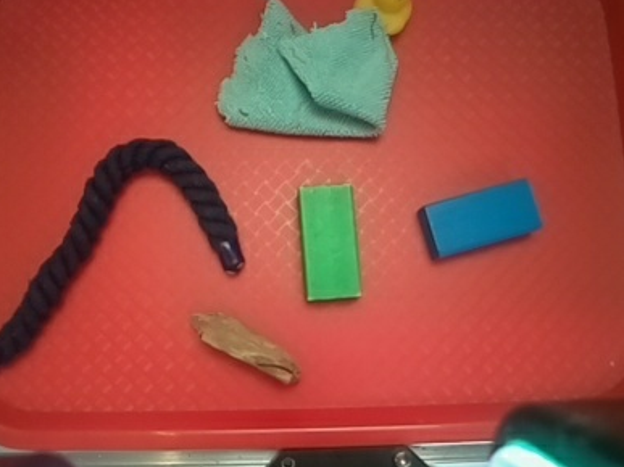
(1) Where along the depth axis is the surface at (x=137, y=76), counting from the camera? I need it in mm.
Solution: 318 mm
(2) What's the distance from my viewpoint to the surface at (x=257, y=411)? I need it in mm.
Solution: 280 mm
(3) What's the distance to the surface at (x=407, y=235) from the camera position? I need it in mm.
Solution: 304 mm
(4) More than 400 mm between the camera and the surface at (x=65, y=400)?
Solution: No
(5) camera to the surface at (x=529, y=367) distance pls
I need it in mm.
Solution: 292 mm
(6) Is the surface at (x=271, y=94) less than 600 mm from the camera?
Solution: Yes
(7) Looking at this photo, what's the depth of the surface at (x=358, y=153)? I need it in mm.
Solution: 313 mm
